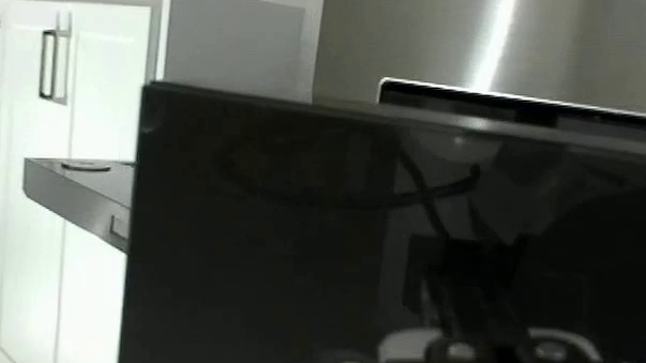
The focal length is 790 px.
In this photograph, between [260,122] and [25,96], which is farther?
[25,96]

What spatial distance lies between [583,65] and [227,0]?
1114 millimetres

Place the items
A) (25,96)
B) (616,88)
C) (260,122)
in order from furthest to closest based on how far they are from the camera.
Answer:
(25,96)
(616,88)
(260,122)

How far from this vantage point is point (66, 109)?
1.578m

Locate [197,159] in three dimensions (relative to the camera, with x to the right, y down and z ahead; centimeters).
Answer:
(-3.3, -0.6, 20.4)

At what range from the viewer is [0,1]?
186.4cm

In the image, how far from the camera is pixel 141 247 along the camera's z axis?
212 millimetres

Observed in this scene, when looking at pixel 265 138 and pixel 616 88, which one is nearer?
pixel 265 138

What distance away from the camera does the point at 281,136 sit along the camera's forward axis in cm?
19.7

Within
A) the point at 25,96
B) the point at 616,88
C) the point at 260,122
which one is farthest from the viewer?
the point at 25,96

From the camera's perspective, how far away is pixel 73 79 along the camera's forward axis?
157.7cm

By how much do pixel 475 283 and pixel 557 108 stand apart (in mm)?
274

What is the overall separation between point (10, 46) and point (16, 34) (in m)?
0.038

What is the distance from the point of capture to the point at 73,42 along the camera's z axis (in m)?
1.585

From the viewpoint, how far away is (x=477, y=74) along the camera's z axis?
0.445 metres

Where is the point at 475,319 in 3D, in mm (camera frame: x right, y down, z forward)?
(27, 25, 140)

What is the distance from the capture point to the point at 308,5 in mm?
1494

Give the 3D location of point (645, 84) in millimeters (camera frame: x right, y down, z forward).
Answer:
(151, -45, 374)

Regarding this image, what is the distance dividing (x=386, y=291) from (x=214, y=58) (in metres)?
1.298

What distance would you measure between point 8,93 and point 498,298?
184.1 centimetres

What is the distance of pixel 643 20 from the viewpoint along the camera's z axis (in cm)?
37.6

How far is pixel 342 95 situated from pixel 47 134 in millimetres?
1262
